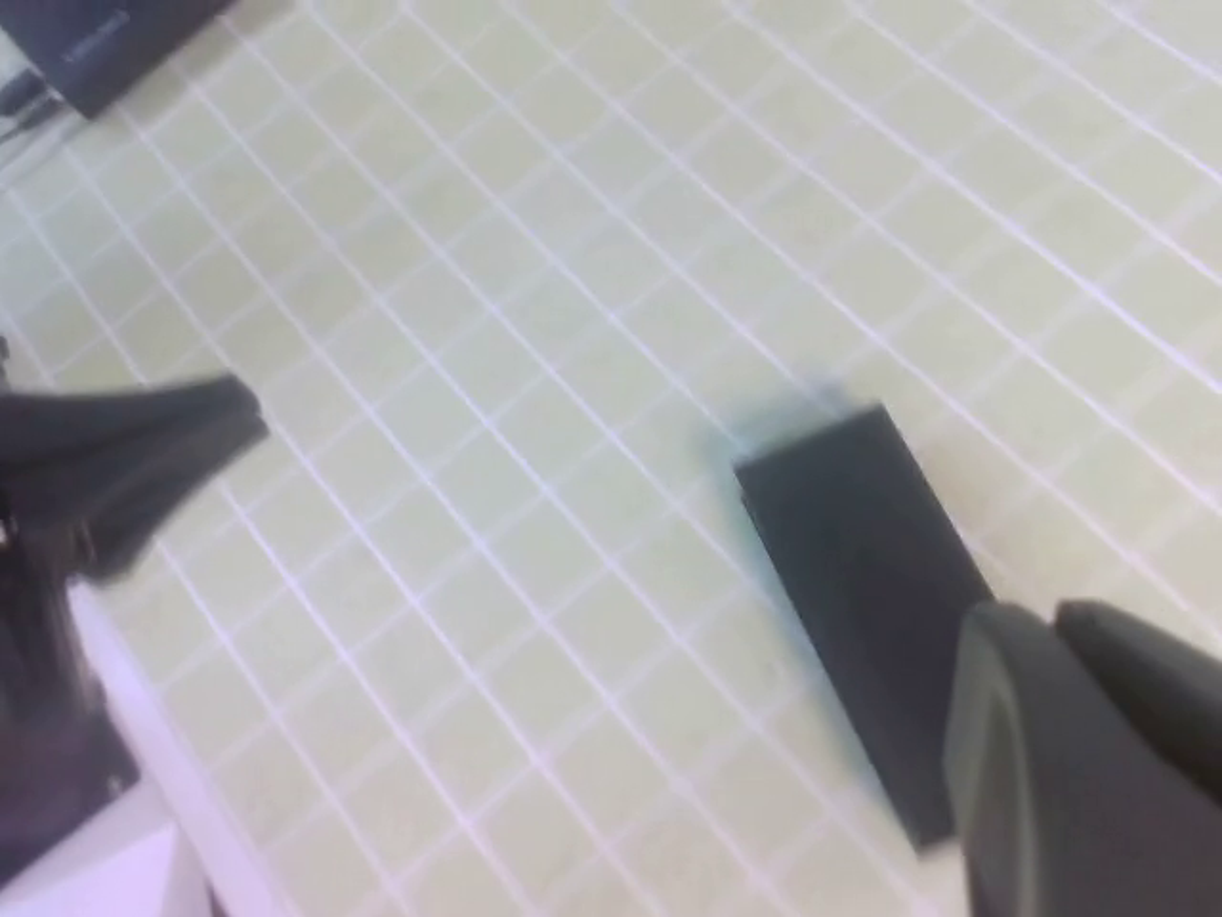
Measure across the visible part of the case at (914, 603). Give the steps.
Actual size ≈ 7.0 cm
Edges: (815, 653), (977, 572)
Apparent size = sqrt((977 - 815)^2 + (653 - 572)^2) = 181 px
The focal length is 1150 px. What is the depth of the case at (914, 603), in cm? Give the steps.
Depth = focal length * actual size / apparent size = 1150 * 7.0 / 181 = 44.5 cm
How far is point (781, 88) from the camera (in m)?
0.592
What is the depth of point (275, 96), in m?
0.675
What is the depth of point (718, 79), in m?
0.603
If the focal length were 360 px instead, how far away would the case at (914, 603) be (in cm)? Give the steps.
Depth = focal length * actual size / apparent size = 360 * 7.0 / 181 = 13.9 cm
